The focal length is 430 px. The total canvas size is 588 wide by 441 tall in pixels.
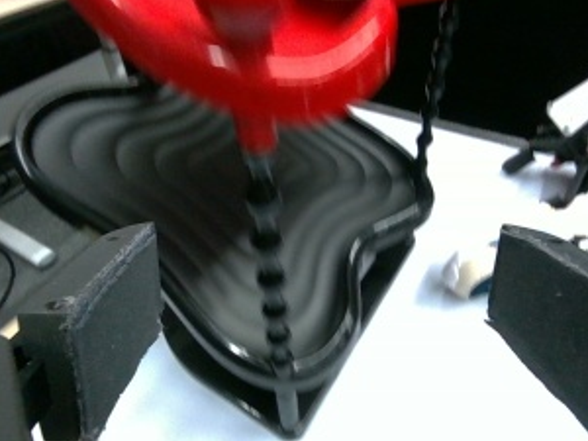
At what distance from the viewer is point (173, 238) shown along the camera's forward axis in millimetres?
315

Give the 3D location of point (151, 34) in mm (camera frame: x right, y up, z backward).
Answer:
(-46, 60, -136)

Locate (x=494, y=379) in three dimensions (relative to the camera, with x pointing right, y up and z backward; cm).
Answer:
(18.4, -14.5, -39.0)

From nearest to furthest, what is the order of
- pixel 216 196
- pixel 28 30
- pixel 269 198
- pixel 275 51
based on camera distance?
1. pixel 275 51
2. pixel 269 198
3. pixel 216 196
4. pixel 28 30

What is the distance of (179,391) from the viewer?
394mm

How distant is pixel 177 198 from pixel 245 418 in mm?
202

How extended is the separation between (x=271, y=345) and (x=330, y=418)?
5.95 inches

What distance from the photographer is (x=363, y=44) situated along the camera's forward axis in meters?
0.16

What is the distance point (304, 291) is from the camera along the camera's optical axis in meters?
0.34

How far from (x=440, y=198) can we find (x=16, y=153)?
0.47 metres

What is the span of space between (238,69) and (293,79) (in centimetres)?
1.9

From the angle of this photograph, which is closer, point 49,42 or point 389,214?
point 389,214

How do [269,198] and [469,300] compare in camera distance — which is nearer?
[269,198]

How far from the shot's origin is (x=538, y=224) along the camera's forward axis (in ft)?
1.37

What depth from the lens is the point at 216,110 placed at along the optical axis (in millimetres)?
398

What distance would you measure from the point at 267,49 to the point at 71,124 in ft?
0.86

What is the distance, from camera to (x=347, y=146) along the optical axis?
1.418ft

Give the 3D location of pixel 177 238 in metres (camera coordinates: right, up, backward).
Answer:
(-0.087, -0.013, -0.316)

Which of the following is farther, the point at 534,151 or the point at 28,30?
the point at 28,30

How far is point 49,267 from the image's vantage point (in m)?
1.50

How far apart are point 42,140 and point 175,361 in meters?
0.23

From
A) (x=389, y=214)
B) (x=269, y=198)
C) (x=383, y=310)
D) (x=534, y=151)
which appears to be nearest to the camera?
(x=269, y=198)

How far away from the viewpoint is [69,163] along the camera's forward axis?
12.59 inches
